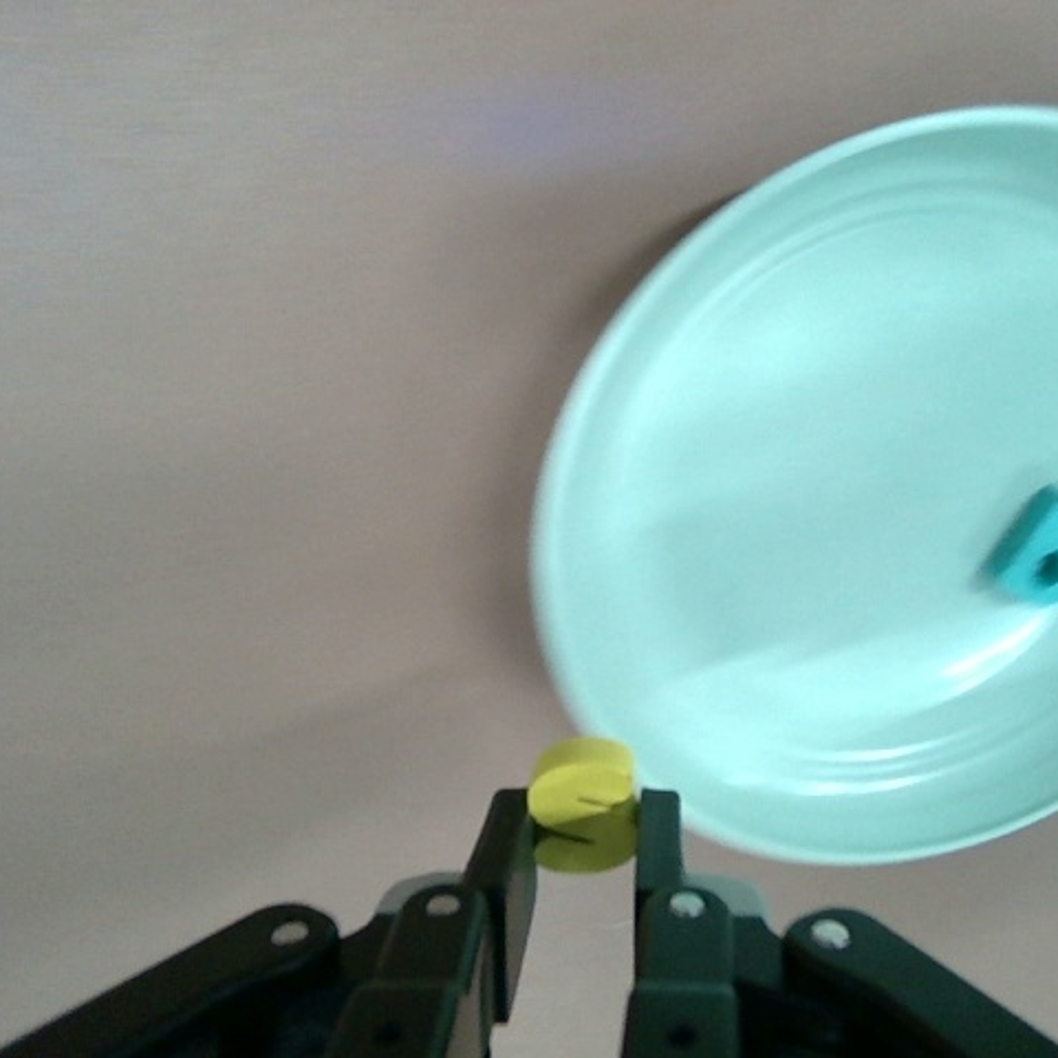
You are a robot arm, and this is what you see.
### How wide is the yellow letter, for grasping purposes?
0.019 metres.

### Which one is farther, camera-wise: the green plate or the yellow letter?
The green plate.

